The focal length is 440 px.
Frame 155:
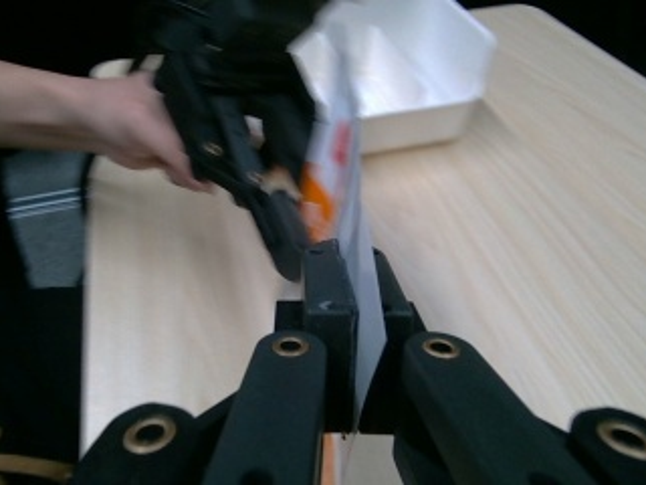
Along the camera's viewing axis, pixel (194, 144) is 197 mm out.
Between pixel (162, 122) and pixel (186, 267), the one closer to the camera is pixel (162, 122).
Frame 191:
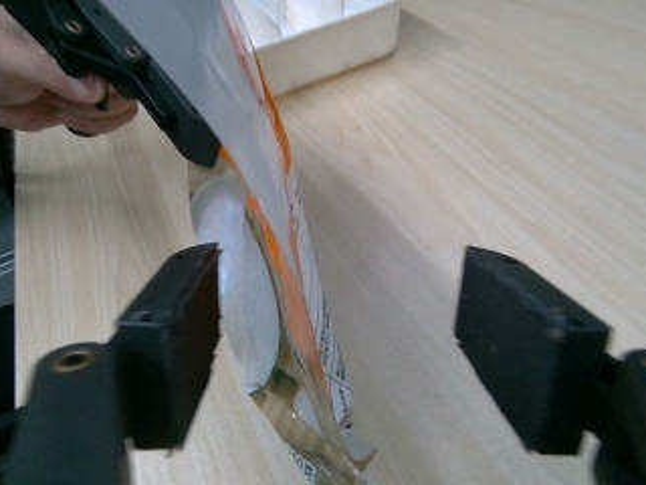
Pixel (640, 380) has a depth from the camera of 64 mm.
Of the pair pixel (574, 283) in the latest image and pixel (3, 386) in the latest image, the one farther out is pixel (3, 386) in the latest image.
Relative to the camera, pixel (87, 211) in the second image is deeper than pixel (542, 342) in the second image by 237 mm.
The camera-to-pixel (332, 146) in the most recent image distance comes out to 324 mm.
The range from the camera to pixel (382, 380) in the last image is 204 mm.
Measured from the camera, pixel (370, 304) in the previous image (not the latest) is 80 mm away.
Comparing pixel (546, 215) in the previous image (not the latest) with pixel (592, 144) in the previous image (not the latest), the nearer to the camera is pixel (546, 215) in the previous image (not the latest).
